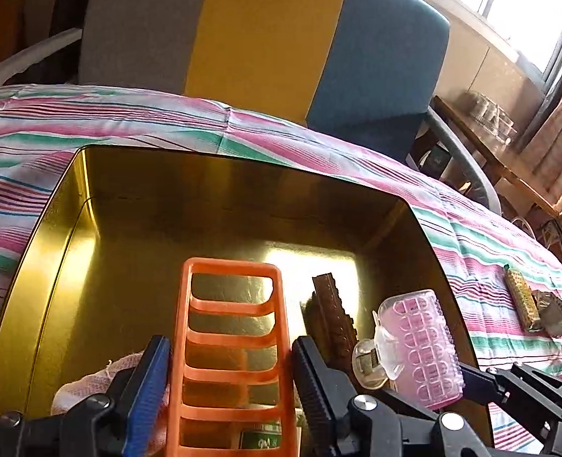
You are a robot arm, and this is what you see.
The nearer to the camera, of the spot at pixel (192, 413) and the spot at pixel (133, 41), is the spot at pixel (192, 413).
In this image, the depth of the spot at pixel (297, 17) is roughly 72.6 centimetres.
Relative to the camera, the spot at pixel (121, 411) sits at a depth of 6.3 centimetres.
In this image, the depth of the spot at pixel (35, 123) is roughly 26.6 centimetres.
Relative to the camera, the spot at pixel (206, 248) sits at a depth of 21.7 centimetres.
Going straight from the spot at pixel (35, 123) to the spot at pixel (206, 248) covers 27.7 centimetres.
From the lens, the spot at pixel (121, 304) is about 16.6 centimetres away.
